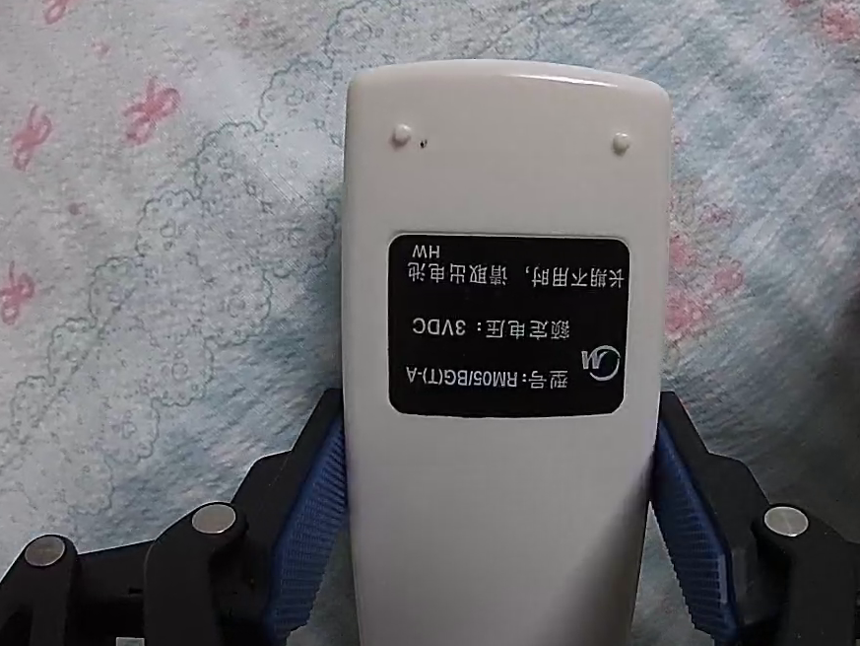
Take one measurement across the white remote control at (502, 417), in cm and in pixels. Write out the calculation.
Physical span ~ 5.5 cm
Endpoints: (345, 412), (656, 422)
Apparent span = sqrt((656 - 345)**2 + (422 - 412)**2) = 311 px
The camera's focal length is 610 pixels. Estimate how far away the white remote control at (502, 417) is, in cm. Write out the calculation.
Distance = focal length * physical span / apparent span = 610 * 5.5 / 311 = 10.8 cm
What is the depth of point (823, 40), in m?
0.136
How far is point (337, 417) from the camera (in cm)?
10.7
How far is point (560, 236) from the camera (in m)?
0.098
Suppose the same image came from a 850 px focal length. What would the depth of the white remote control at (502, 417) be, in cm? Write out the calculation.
Distance = focal length * physical span / apparent span = 850 * 5.5 / 311 = 15.0 cm
